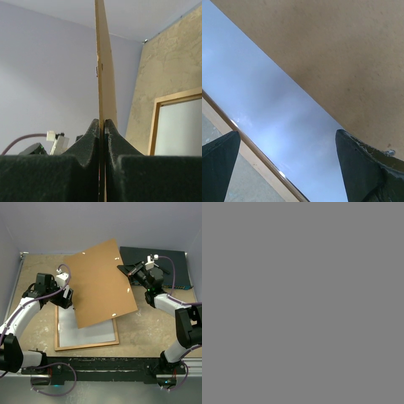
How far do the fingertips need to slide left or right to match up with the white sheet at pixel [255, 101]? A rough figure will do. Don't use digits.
Fifty-one millimetres to the left.
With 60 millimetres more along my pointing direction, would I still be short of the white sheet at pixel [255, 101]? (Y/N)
Y.
